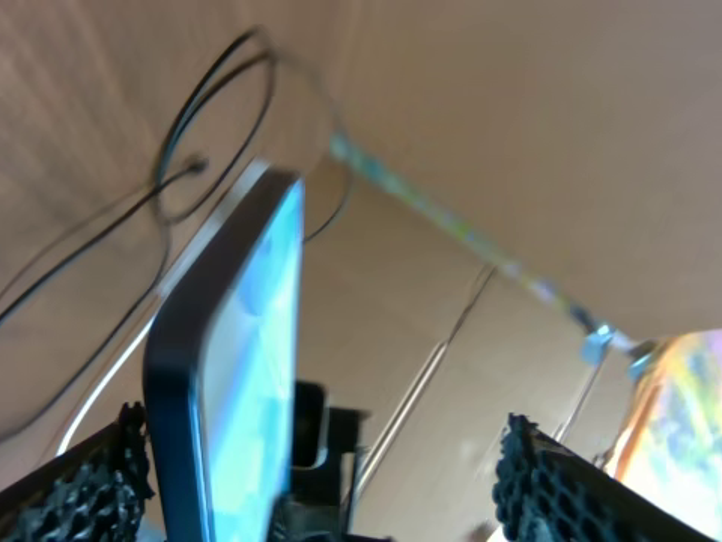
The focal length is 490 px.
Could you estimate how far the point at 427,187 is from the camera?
1.008 m

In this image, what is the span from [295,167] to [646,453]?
93.0cm

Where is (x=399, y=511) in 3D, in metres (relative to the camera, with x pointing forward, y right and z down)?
(0.961, 0.074, 0.471)

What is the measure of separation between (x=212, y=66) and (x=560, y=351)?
949 mm

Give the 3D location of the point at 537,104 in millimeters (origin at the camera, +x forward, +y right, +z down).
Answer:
(656, 231, -219)

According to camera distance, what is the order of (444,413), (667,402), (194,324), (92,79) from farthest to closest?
(667,402)
(444,413)
(92,79)
(194,324)

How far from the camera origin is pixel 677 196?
66.8 cm

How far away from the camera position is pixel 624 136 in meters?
0.625

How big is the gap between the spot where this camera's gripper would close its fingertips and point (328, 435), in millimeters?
155

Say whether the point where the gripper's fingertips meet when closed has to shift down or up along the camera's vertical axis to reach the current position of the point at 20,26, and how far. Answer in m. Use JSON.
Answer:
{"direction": "up", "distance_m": 0.137}

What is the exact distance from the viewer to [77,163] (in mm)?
287

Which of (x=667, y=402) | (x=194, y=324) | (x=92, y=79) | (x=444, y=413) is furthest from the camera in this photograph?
(x=667, y=402)

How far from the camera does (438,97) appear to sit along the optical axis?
2.459ft

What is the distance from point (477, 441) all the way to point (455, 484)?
0.095 metres

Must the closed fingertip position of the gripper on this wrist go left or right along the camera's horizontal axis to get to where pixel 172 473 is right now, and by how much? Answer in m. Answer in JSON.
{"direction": "left", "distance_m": 0.021}

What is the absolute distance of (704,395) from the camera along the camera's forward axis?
1.096m

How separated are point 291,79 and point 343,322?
22.18 inches

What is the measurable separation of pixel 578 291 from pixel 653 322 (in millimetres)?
144

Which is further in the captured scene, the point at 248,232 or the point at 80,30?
the point at 80,30

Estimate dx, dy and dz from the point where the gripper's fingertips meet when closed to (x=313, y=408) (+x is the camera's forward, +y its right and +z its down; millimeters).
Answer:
(146, -17, 34)

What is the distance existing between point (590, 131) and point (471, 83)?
16.8 centimetres

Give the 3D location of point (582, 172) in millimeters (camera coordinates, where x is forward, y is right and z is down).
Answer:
(722, 318, -142)

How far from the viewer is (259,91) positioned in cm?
48.8

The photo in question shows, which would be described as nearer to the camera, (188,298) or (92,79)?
(188,298)

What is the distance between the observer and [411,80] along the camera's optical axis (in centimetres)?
75.1

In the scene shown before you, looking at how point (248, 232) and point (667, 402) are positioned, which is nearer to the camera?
point (248, 232)

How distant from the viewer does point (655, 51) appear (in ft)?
1.683
